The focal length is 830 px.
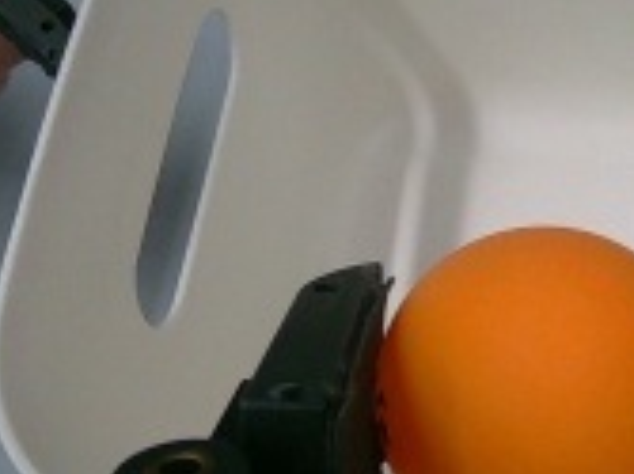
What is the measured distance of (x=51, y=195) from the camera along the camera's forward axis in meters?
0.157

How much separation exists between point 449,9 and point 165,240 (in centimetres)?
13.4

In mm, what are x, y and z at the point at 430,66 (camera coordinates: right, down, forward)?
(41, -61, 293)

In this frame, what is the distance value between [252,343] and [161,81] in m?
0.079

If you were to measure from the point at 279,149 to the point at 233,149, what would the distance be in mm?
24

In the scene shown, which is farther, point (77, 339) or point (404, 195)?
point (404, 195)

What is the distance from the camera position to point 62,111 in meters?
0.160

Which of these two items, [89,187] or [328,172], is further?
[328,172]

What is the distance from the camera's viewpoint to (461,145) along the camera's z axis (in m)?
0.305

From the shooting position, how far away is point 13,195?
341 mm

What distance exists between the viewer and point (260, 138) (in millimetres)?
240

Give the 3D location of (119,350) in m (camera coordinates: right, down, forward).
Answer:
(-0.039, 0.023, 0.177)

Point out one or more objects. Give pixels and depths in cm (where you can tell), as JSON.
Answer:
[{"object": "orange ball", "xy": [548, 392]}, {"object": "white bin", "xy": [282, 62], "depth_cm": 24.6}]

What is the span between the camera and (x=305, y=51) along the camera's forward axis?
254 millimetres

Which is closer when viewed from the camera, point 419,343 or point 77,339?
point 419,343

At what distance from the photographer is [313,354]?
0.263ft

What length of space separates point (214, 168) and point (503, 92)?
12.6 cm

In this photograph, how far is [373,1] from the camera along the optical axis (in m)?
0.266
